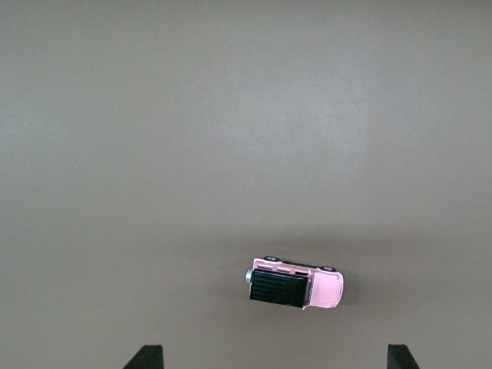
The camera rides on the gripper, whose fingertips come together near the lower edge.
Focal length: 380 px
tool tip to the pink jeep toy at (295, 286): 32 centimeters.
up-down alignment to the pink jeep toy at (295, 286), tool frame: Down by 7 centimeters.
